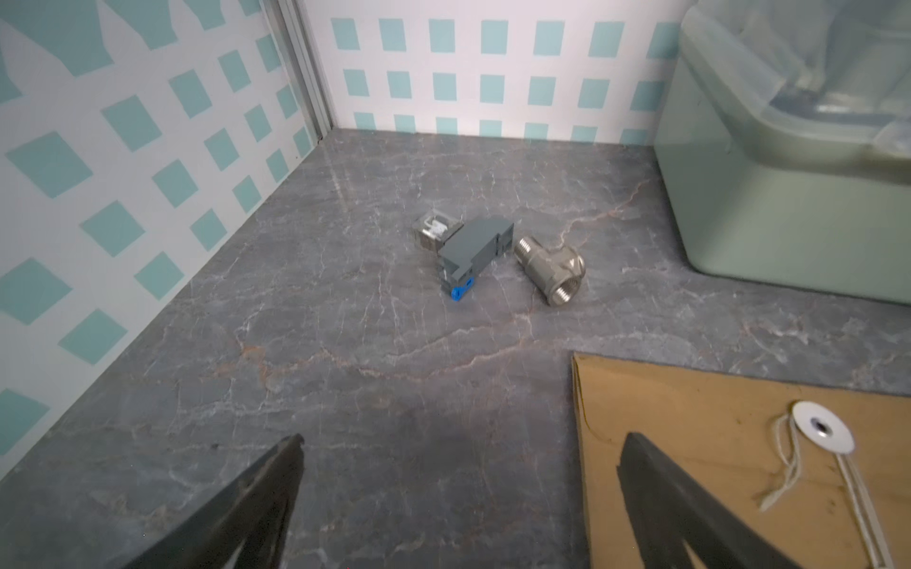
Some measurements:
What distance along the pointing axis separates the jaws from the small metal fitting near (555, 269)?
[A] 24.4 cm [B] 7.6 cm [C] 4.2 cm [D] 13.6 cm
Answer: D
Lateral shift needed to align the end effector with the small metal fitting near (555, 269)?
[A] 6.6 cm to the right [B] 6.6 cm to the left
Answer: A
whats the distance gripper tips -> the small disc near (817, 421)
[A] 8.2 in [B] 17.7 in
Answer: A
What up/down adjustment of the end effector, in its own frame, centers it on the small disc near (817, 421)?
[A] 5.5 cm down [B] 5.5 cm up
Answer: A
